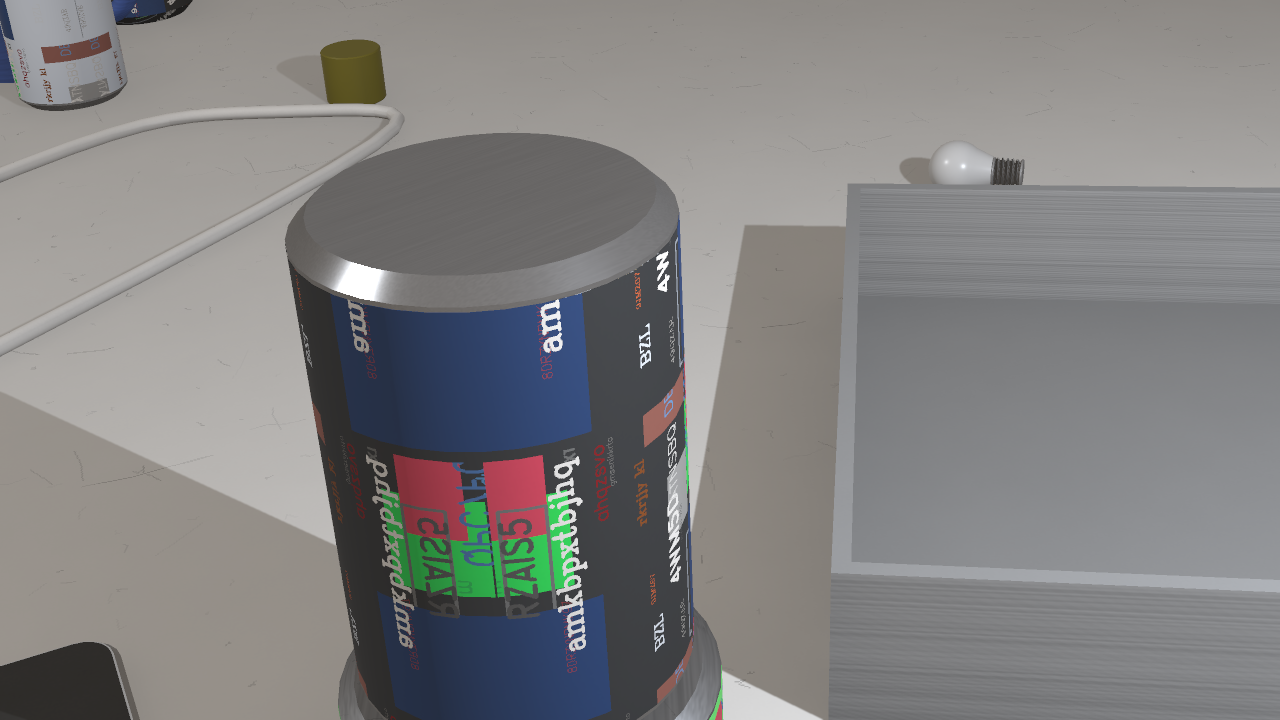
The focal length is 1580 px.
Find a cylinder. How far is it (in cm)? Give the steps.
Location: (353, 72)
Opposite edges: (348, 40), (357, 103)
Apparent size = sqrt((357 - 348)**2 + (103 - 40)**2) = 64 px
Real size ~ 3.2 cm
Distance from the camera = focal length * real size / apparent size = 1580 * 3.2 / 64 = 79.0 cm
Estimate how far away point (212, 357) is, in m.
0.551
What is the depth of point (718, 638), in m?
0.407
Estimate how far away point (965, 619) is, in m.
0.358
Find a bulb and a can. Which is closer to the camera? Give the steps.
Bulb: pixel (972, 166), depth ~ 62.7 cm
Can: pixel (502, 425), depth ~ 27.9 cm
Compare the depths: 27.9 < 62.7
Closer: can
